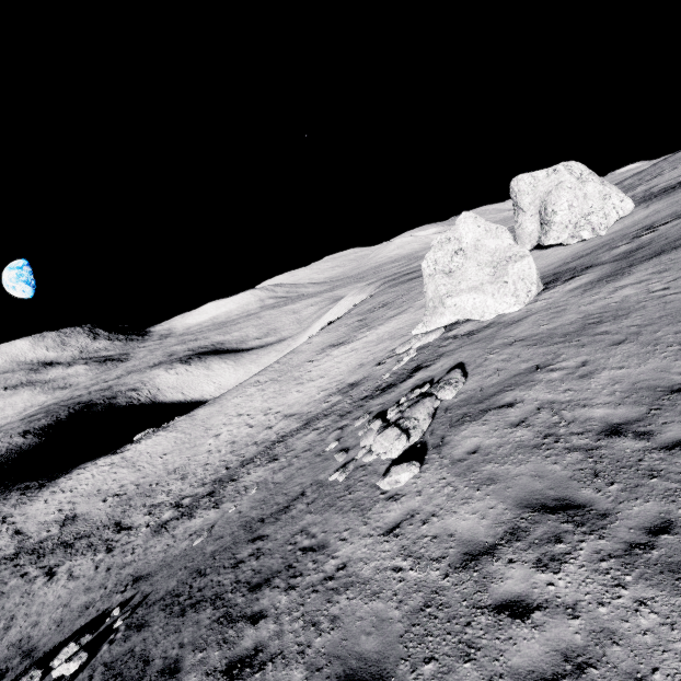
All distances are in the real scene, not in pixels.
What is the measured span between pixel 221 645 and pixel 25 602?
22.2 m

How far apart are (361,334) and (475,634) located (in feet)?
109

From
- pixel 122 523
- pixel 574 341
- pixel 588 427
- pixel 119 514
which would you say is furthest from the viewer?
pixel 119 514

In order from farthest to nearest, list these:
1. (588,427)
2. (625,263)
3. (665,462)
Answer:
(625,263), (588,427), (665,462)

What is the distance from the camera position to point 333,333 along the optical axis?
4656cm

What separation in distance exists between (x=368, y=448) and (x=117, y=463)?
131ft

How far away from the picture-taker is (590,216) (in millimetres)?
23578

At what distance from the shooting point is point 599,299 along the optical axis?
547 inches

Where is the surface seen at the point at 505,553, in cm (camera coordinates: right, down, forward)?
(280, 363, 594)

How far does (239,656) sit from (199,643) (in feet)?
6.22

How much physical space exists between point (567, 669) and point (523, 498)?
2.86 m

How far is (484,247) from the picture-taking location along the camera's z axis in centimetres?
2116

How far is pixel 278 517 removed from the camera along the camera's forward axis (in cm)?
1264

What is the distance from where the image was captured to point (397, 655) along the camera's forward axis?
5.42m

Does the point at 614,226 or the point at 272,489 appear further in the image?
the point at 614,226

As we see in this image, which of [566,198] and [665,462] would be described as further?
[566,198]

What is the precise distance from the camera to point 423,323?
2151cm

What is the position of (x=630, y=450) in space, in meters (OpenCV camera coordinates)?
(5.44, 2.08, 6.59)

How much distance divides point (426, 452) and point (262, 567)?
5.76 meters

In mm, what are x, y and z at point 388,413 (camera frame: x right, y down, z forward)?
(1992, 3071, 14648)

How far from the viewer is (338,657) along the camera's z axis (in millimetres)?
5954

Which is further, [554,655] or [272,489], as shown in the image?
[272,489]

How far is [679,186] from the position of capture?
26685 millimetres
